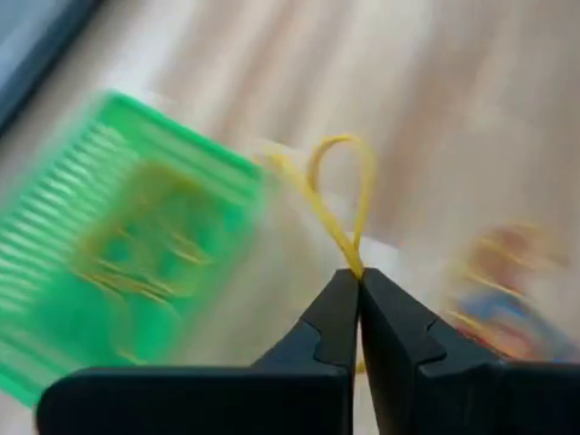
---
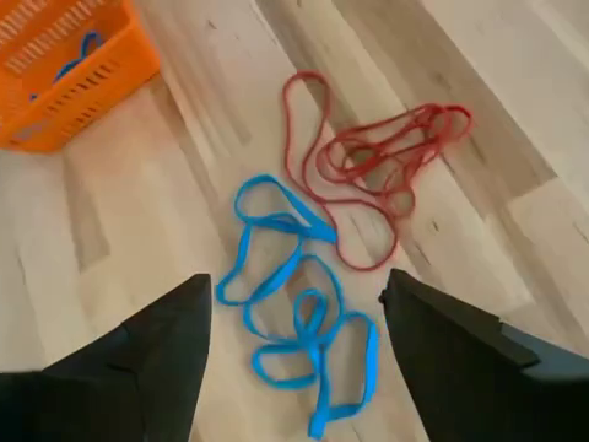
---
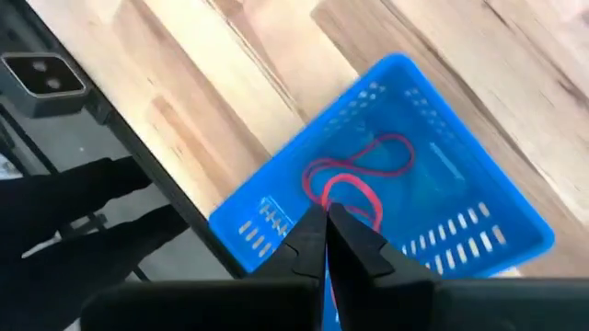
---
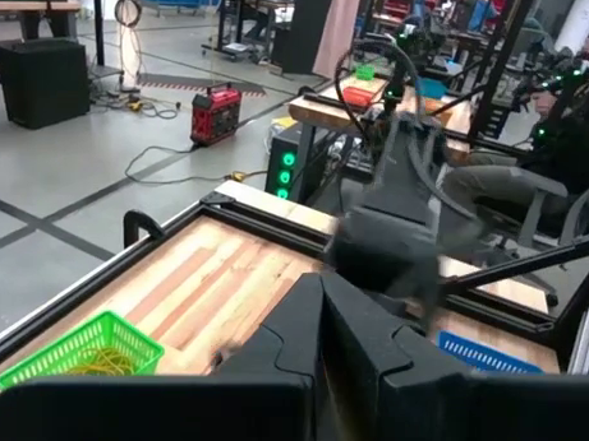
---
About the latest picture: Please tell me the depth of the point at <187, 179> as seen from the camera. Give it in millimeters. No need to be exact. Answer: ~2923 mm.
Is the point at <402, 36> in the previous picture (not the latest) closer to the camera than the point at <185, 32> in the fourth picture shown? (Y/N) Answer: Y.
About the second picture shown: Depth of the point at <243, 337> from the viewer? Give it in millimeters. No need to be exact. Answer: ~248 mm.
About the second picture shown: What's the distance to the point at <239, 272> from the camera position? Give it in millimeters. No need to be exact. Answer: ~257 mm.
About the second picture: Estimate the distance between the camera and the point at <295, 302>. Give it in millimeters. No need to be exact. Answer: ~243 mm.
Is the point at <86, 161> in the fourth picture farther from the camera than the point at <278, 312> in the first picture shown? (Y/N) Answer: Y.
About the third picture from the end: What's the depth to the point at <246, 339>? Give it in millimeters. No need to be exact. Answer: ~248 mm.
